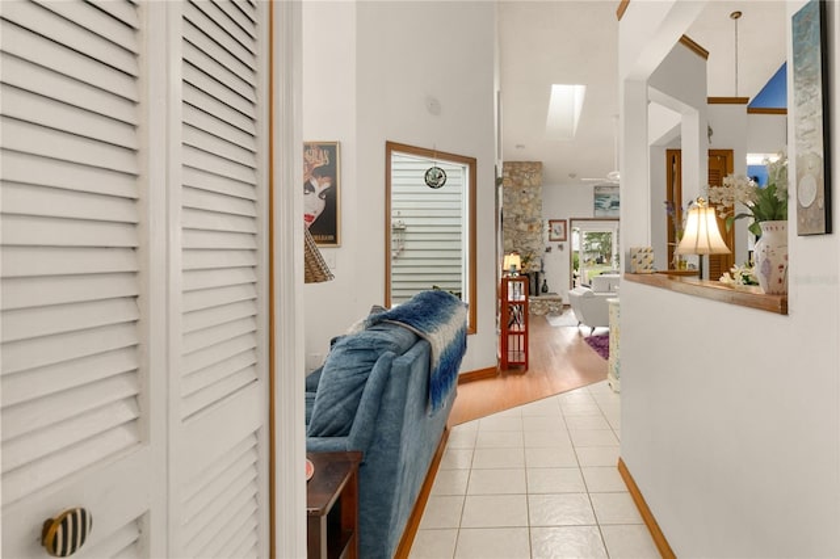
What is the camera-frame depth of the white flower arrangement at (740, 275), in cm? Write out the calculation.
Edge pixels: (718, 280), (757, 279)
True size parallel to the image plane ≈ 14.1 cm
Size in the image = √((757 - 718)² + (280 - 279)²) = 39 px
Focal length ≈ 540 px
Distance from the camera = focal length · true size / size in the image = 540 · 14.1 / 39 = 195.2 cm
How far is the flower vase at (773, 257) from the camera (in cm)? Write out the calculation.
Edge pixels: (771, 220), (771, 294)
True size parallel to the image plane ≈ 19.4 cm
Size in the image = 294 - 220 = 74 px
Distance from the camera = focal length · true size / size in the image = 540 · 19.4 / 74 = 141.6 cm
